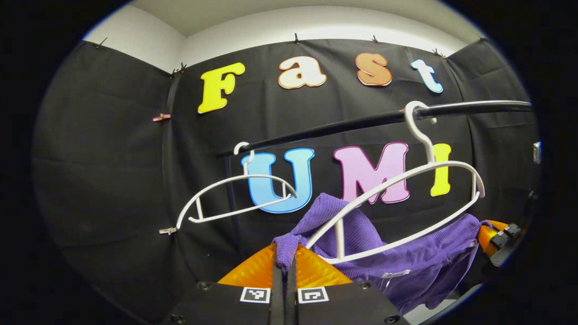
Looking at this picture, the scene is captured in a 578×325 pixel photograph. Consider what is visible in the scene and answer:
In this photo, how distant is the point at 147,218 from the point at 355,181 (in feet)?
3.429

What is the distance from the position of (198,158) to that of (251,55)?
2.328 ft

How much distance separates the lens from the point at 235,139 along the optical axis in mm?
769

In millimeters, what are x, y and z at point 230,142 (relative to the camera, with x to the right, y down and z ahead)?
(-276, -110, 772)

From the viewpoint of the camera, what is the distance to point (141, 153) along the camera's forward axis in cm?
65.1

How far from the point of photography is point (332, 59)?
0.708m

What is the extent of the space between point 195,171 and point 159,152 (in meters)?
0.283

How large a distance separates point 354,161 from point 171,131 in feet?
3.295

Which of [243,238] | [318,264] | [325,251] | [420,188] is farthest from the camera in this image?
[243,238]

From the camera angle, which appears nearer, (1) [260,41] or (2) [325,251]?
(2) [325,251]

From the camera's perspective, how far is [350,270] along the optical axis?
153 millimetres

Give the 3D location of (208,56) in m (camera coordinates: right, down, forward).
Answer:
(-0.556, -0.847, 0.877)

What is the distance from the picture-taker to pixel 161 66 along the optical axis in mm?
878

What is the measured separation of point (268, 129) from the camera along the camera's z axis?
74.8 cm

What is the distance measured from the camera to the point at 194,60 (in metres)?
0.897

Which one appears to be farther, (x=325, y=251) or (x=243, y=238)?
(x=243, y=238)

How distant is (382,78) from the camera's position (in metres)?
0.668

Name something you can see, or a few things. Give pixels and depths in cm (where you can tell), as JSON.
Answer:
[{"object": "purple knit garment", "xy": [412, 257]}, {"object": "black rail", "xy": [349, 124], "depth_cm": 22.7}, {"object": "white hanger", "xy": [402, 182]}]
